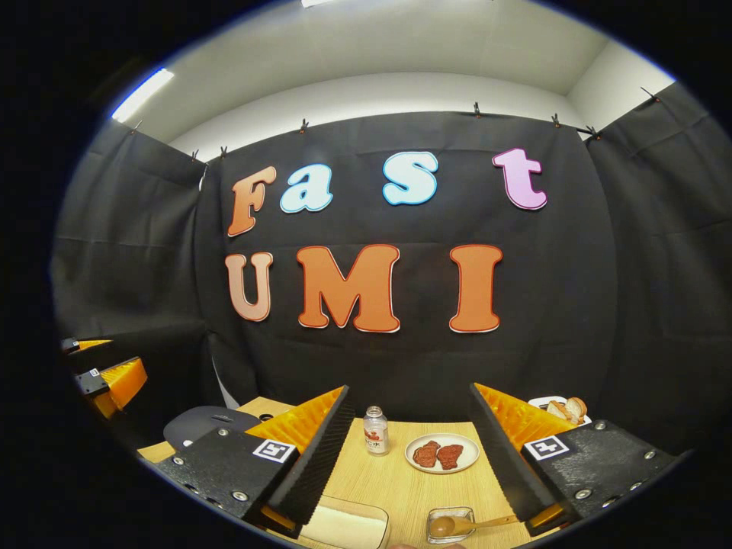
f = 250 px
> What distance separates point <546, 362> from the camera in cm?
59.2 cm
> Which is the far one, point <557, 397> or point <508, 299>?
point <508, 299>
> What's the z-distance of point <585, 419> from the camera in cm?
27.5 cm
> please estimate depth for point <535, 329>
Use cm.
61.6 cm
> Tell me the distance from the camera to point <604, 342>. Use cm.
51.9 cm
> Please determine how far apart point <457, 338> and point <508, 299> are. Use cm.
21.3 cm
> Report the depth value at point <457, 338>. Use cm.
68.7 cm
